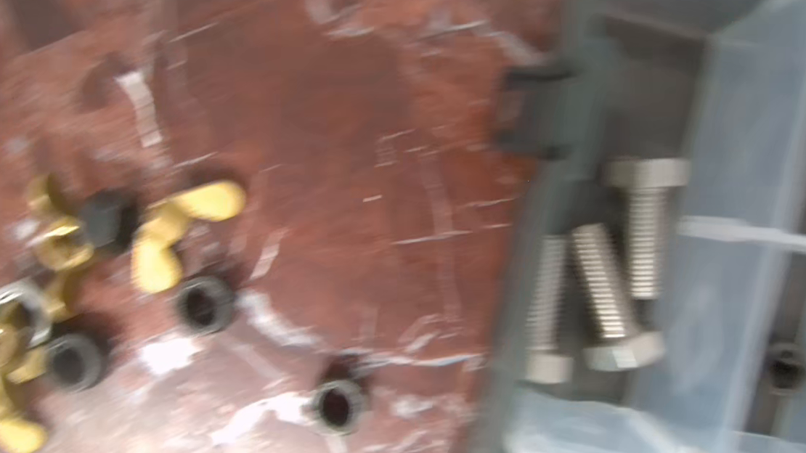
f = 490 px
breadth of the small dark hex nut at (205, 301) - 2 centimeters.
